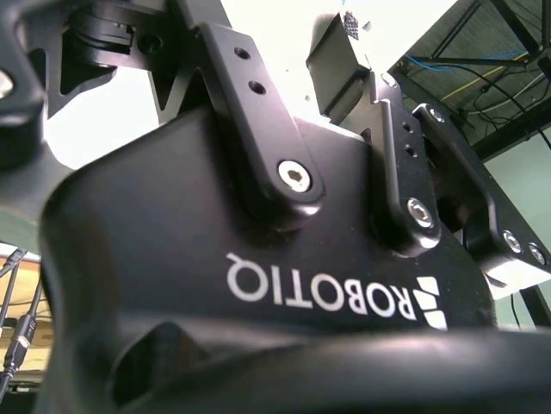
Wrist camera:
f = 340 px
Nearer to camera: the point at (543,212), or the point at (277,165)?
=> The point at (277,165)
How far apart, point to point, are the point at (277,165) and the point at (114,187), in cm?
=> 3.2 cm
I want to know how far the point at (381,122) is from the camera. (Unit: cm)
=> 11.2 cm
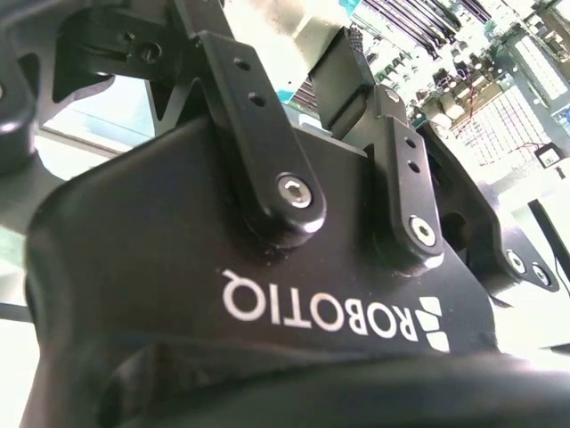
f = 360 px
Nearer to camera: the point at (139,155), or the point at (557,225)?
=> The point at (139,155)
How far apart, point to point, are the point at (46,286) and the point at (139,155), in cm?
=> 3.3 cm
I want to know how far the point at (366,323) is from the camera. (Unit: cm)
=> 8.3 cm
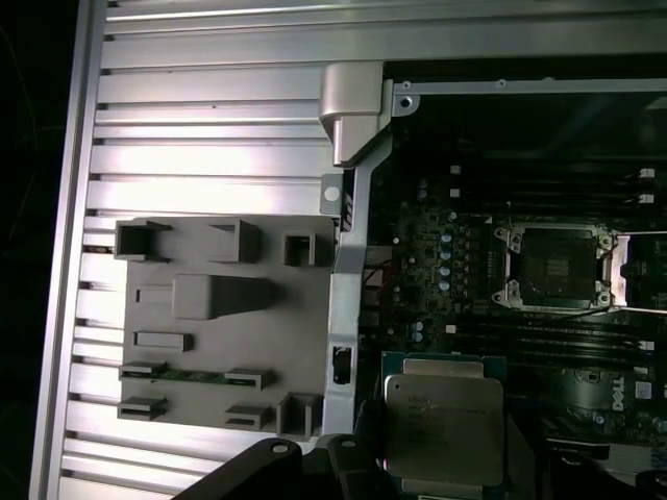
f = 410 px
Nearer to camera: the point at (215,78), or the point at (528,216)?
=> The point at (528,216)
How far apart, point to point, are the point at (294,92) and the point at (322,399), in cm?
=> 29.3 cm
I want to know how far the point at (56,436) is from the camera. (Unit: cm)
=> 42.1 cm
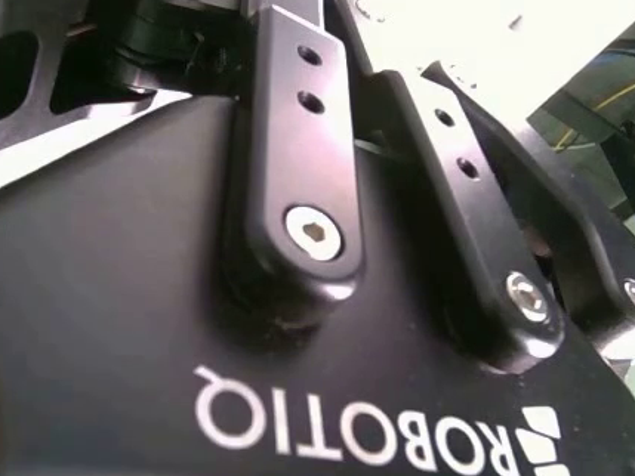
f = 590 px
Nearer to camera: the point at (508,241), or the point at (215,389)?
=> The point at (215,389)
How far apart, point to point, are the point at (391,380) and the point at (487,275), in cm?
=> 2.3 cm
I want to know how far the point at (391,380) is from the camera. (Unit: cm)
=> 7.5 cm
